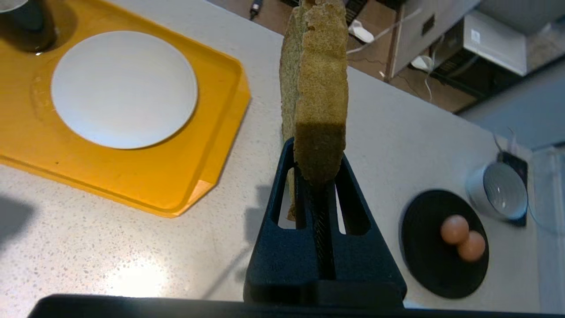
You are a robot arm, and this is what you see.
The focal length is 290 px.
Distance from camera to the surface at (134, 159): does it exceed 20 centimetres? yes
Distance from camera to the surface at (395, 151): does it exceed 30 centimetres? yes
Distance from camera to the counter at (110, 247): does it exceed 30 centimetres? yes
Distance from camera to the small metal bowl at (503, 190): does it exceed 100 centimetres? no
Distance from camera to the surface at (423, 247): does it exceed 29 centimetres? yes
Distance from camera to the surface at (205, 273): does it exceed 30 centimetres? yes
